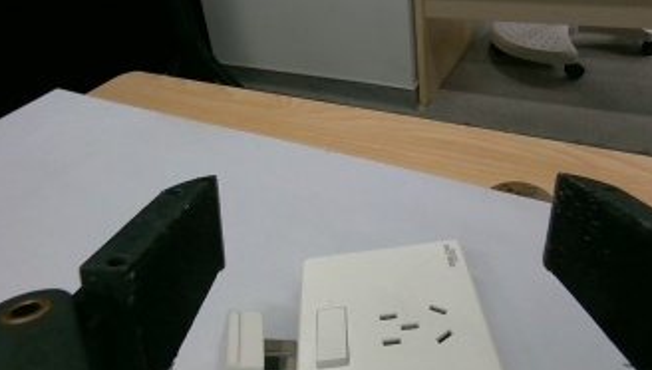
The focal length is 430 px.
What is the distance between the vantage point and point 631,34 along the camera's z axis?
64.56 inches

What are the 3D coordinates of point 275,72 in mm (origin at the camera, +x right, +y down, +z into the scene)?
(-202, -453, 1741)

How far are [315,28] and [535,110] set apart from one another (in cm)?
82.6

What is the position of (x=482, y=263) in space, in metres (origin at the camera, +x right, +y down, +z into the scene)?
(0.089, 0.045, 0.244)

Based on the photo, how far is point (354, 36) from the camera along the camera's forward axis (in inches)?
59.08

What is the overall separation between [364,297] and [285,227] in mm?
98

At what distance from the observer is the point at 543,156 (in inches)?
13.25

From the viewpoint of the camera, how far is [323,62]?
1627 mm

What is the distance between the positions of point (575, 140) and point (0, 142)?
1.377 metres

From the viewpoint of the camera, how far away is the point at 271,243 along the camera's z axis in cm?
28.5

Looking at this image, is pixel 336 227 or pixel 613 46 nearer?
pixel 336 227

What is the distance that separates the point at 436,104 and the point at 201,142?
1.303 metres

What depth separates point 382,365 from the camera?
18.5 cm

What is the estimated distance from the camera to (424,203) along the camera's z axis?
289mm

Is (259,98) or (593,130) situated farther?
(593,130)

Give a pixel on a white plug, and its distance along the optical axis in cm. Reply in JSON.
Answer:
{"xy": [247, 359], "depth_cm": 18.8}

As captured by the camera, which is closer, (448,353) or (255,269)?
(448,353)

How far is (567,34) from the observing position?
1603 millimetres
